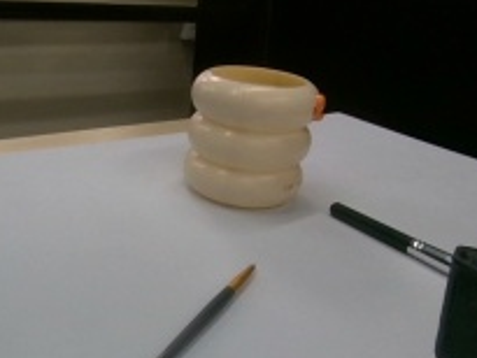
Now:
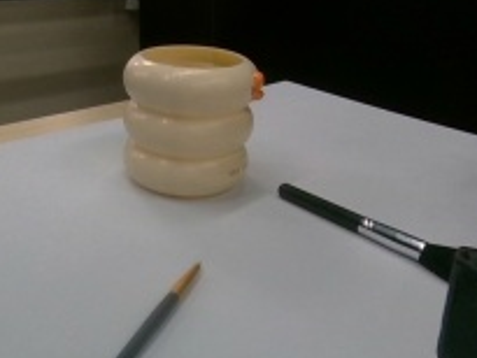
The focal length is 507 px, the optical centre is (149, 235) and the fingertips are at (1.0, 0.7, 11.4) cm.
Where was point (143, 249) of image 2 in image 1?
[200, 249]
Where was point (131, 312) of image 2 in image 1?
[188, 302]
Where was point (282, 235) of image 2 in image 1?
[333, 249]
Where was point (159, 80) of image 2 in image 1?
[226, 94]
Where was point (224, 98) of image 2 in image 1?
[286, 116]
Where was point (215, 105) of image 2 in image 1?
[277, 122]
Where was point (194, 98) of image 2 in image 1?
[258, 113]
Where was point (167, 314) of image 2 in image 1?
[223, 306]
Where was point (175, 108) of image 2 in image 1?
[239, 121]
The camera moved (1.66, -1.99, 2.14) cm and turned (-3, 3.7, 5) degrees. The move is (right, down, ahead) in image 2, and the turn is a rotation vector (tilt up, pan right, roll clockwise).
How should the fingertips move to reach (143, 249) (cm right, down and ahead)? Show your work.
In image 1: (200, 249)
Lens distortion: small
With the camera's turn undone = (200, 249) rotated by (3, -3.7, -5) degrees = (167, 219)
Shift in y = 219 − 249 = -30 px
Pixels from centre = 219 − 235 = -16 px
Depth = (focal length × move down − pixels from centre × move ahead) ÷ shift = (507 × (-1.99) − (-16) × 2.14) ÷ (-30) = (-1008.93 − (-34.24)) ÷ (-30) = -974.69 ÷ (-30) = 32.5 cm
Right of the camera = (x − centre x) × depth ÷ focal length = (143 − 149) × 32.5 ÷ 507 = -0.4 cm
Down from the camera = (y − centre y) × depth ÷ focal length = (249 − 235) × 32.5 ÷ 507 = 0.9 cm
Offset = (right, down, depth) − fingertips = (-0.4, 0.9, 32.5) − (1.0, 0.7, 11.4) = (-1.4, 0.2, 21.1) cm
Is that point where the fingertips would close? no
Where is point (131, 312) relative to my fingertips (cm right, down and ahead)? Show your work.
In image 1: (188, 302)
Lens distortion: small
With the camera's turn undone = (188, 302) rotated by (3, -3.7, -5) degrees = (160, 273)
Shift in y = 273 − 312 = -39 px
Pixels from centre = 273 − 235 = 38 px
Depth = (focal length × move down − pixels from centre × move ahead) ÷ shift = (507 × (-1.99) − 38 × 2.14) ÷ (-39) = (-1008.93 − 81.32) ÷ (-39) = -1090.25 ÷ (-39) = 28.0 cm
Right of the camera = (x − centre x) × depth ÷ focal length = (131 − 149) × 28.0 ÷ 507 = -1.0 cm
Down from the camera = (y − centre y) × depth ÷ focal length = (312 − 235) × 28.0 ÷ 507 = 4.3 cm
Offset = (right, down, depth) − fingertips = (-1.0, 4.3, 28.0) − (1.0, 0.7, 11.4) = (-2.0, 3.6, 16.6) cm
Is that point where the fingertips would close? no
